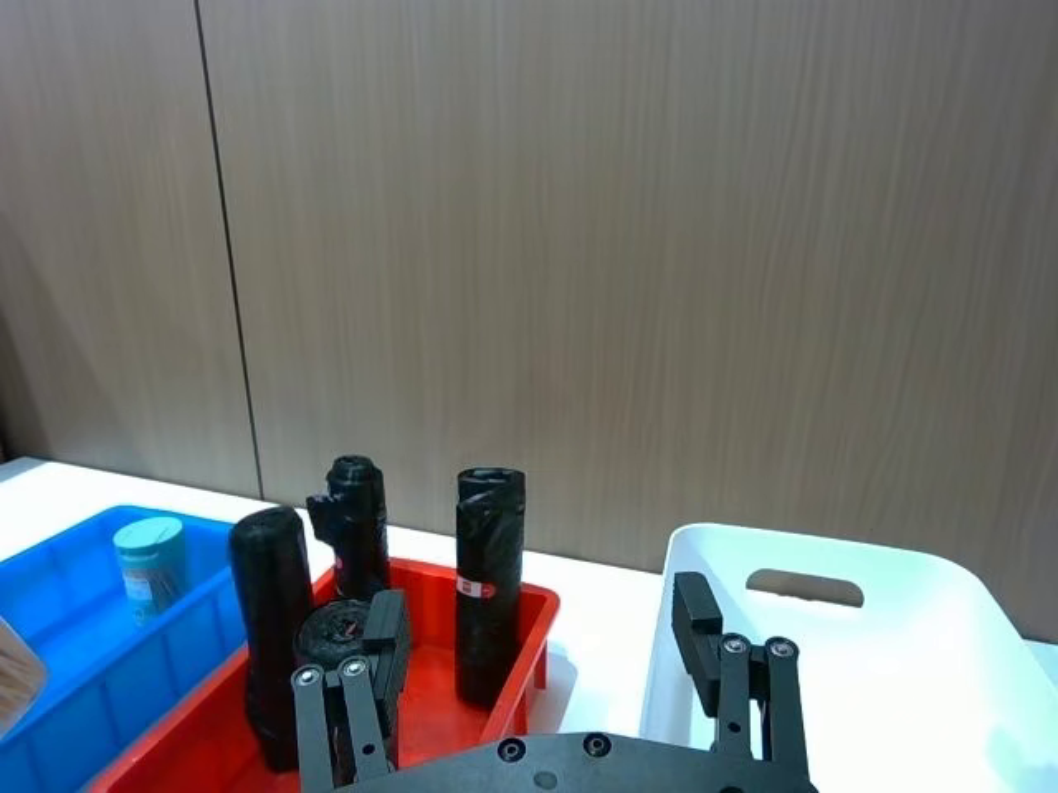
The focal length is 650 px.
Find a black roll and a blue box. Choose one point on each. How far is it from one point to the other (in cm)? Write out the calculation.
Black roll: at (490, 511), depth: about 41.4 cm
Blue box: at (119, 673), depth: about 39.6 cm
Gap in the image plane: about 24.7 cm
Depth gap = 41.4 - 39.6 = 1.8 cm
Distance = sqrt(gap in the image plane^2 + depth gap^2) = sqrt(24.7^2 + 1.8^2) = 24.8 cm
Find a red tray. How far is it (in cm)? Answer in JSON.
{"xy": [200, 750], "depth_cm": 36.2}
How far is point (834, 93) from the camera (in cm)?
44.9
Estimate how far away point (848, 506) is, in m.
0.534
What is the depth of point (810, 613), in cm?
46.0
